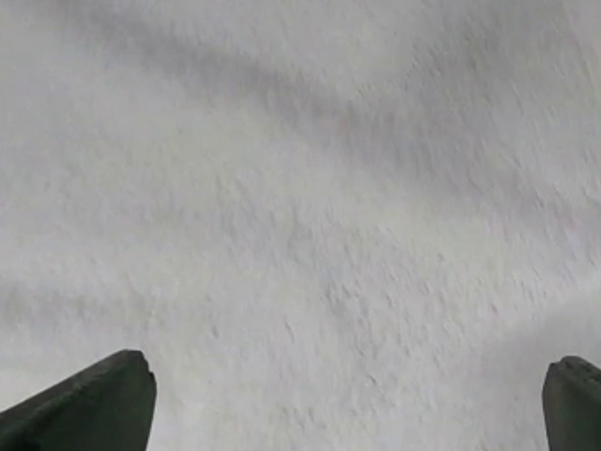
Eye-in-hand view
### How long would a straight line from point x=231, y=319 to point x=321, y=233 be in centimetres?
around 4.6 cm

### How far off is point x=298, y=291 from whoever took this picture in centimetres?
around 23.3 cm

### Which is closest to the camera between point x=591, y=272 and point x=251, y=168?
point x=591, y=272

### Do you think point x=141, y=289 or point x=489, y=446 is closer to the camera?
point x=489, y=446

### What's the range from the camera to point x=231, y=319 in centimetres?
around 24.9 cm

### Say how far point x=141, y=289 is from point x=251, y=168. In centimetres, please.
around 6.4 cm

